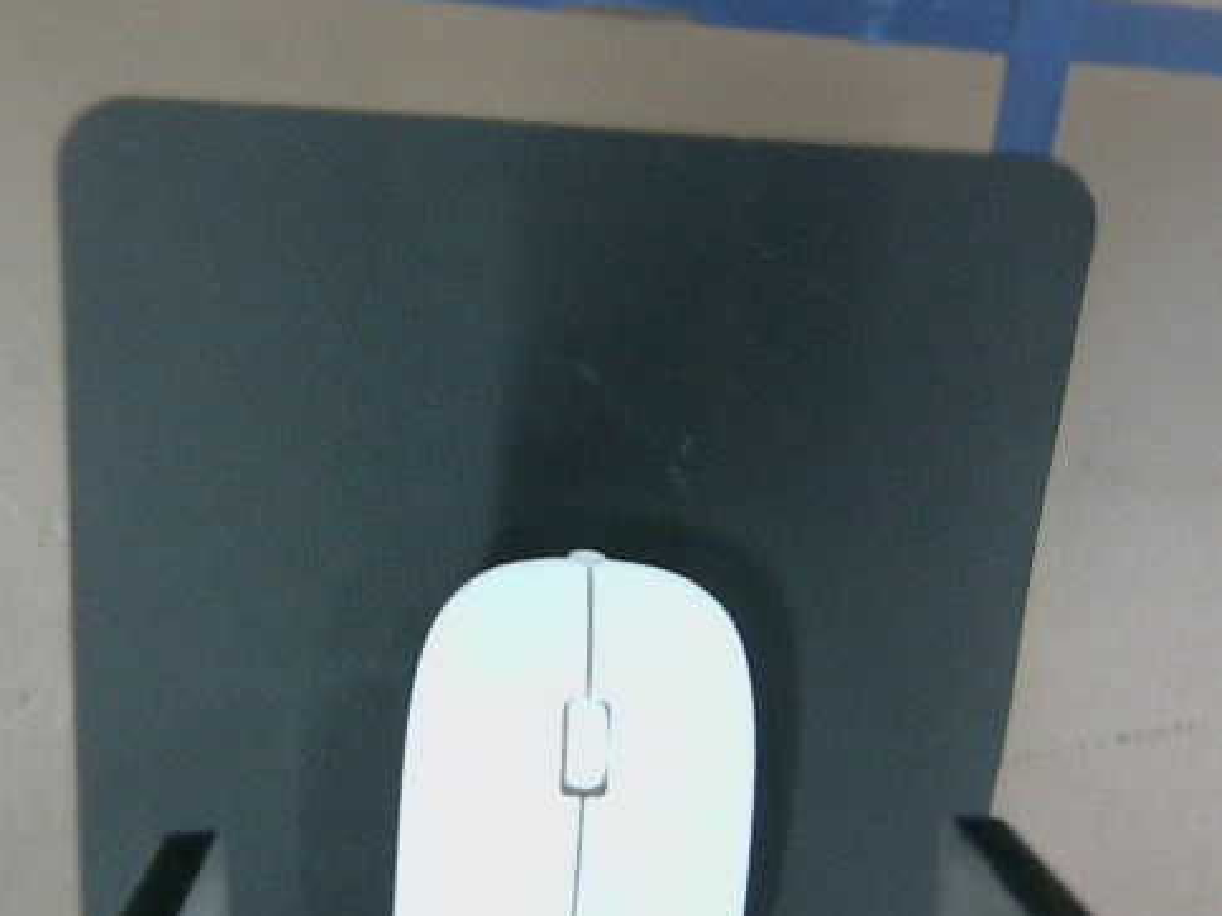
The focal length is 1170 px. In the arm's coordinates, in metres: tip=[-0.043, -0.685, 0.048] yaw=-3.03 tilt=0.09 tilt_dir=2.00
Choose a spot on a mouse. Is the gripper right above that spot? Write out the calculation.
Mouse: pixel (578, 793)
Where the gripper would land: (561, 770)
Error right in the image ≈ 0.003 m
Error up in the image ≈ -0.004 m
Image right, in the arm's axes = (cos(yaw), sin(yaw)) = (cos(-3.03), sin(-3.03)) = (-0.994, -0.111)
Image up, in the arm's axes = (-sin(yaw), cos(yaw)) = (0.111, -0.994)
Move = error right × image right + error up × image up = 0.003 × (-0.994, -0.111) + (-0.004) × (0.111, -0.994) = (-0.003, 0.004) m
New position = tip + move = (-0.043, -0.685) + (-0.003, 0.004) = (-0.046, -0.681) m
Distance to move = √((-0.003)² + 0.004²) = 0.005 m
Lined up (within 0.02 m)? 0.005 < 0.02, so yes
